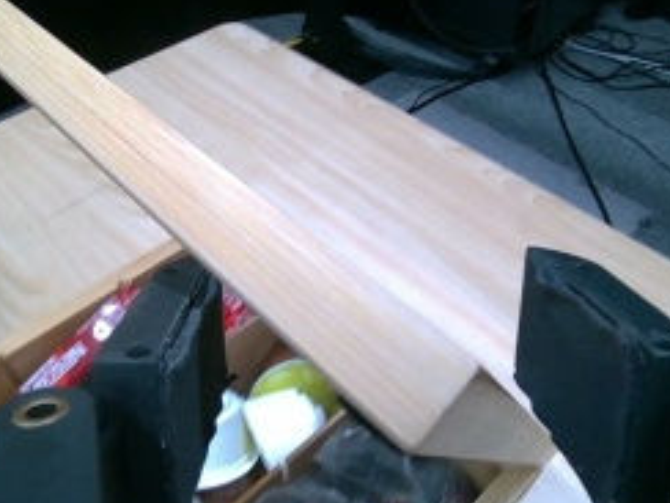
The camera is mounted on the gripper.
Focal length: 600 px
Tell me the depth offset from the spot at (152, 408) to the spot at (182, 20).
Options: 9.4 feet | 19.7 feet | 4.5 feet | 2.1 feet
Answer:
4.5 feet
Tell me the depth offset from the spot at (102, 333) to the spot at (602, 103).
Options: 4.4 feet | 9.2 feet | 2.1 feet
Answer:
4.4 feet
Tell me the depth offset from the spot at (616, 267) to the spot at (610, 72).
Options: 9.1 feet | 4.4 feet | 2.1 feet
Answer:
4.4 feet
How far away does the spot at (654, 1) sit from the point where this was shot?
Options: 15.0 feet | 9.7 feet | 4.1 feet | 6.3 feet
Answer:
6.3 feet
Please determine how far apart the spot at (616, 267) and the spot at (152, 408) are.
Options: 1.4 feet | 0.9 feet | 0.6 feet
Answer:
1.4 feet
